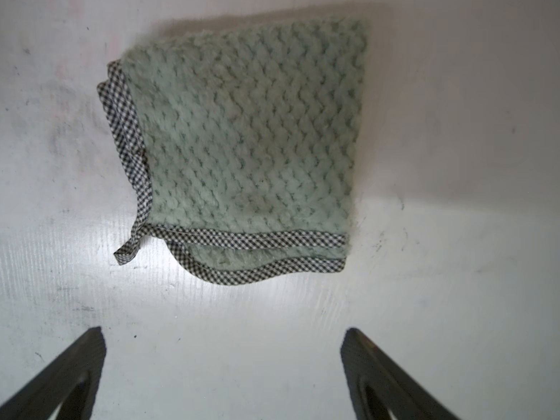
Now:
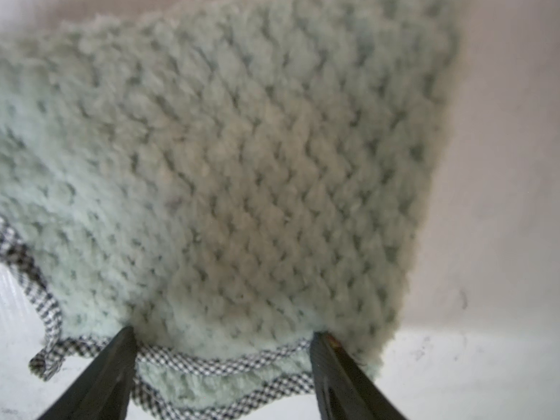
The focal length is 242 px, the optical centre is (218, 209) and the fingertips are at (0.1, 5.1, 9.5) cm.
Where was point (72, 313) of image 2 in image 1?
[158, 202]
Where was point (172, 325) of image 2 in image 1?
[215, 214]
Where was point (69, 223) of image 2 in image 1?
[167, 140]
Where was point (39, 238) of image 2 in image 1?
[152, 146]
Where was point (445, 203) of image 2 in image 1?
[382, 136]
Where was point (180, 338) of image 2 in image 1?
[221, 220]
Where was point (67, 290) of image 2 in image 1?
[161, 182]
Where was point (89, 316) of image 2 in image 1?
[168, 205]
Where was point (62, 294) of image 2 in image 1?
[157, 184]
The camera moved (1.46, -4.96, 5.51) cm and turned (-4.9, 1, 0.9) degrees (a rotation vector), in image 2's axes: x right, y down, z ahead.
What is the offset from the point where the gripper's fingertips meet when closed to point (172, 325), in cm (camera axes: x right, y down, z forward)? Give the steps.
In image 1: (215, 214)
Lens distortion: small
With the camera's turn undone = (215, 214) rotated by (4.9, -1, -0.9) degrees = (211, 193)
Disparity in y = 193 - 325 = -132 px
Pixels from centre = 193 - 209 = -16 px
Depth = (focal length · move down - pixels from centre · move ahead) / disparity = (242 · (-4.96) - (-16) · 5.51) / (-132) = (-1200.32 - (-88.16)) / (-132) = -1112.16 / (-132) = 8.4 cm
Right of the camera ≈ -1.6 cm
Down from the camera ≈ 3.8 cm
Offset = (right, down, depth) - fingertips = (-1.6, 3.8, 8.4) - (0.1, 5.1, 9.5) = (-1.7, -1.3, -1.1) cm
Between the fingers? maybe
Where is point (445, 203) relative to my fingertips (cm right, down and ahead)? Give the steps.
In image 1: (382, 136)
Lens distortion: small
With the camera's turn undone = (382, 136) rotated by (4.9, -1, -0.9) degrees = (379, 111)
Disparity in y = 111 - 203 = -92 px
Pixels from centre = 111 - 209 = -98 px
Depth = (focal length · move down - pixels from centre · move ahead) / disparity = (242 · (-4.96) - (-98) · 5.51) / (-92) = (-1200.32 - (-539.98)) / (-92) = -660.34 / (-92) = 7.2 cm
Right of the camera = (x - centre x) · depth / focal length = (445 - 218) · 7.2 / 242 = 6.8 cm
Down from the camera = (y - centre y) · depth / focal length = (203 - 209) · 7.2 / 242 = -0.2 cm
Offset = (right, down, depth) - fingertips = (6.8, -0.2, 7.2) - (0.1, 5.1, 9.5) = (6.7, -5.3, -2.3) cm
Between the fingers? no
